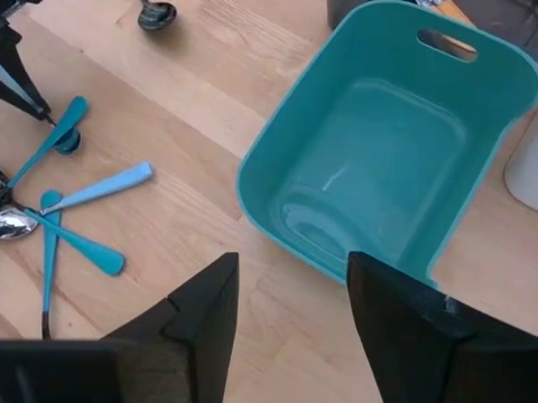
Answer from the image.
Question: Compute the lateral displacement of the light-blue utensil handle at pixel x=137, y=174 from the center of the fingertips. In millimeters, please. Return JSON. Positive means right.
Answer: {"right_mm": -120}

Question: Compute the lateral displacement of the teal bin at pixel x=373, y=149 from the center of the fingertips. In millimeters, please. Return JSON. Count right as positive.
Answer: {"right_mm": 91}

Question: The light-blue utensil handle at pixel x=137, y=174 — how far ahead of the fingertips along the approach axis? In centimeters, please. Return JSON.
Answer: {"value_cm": 22.2}

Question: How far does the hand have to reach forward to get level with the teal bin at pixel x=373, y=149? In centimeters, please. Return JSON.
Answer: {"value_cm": 22.0}

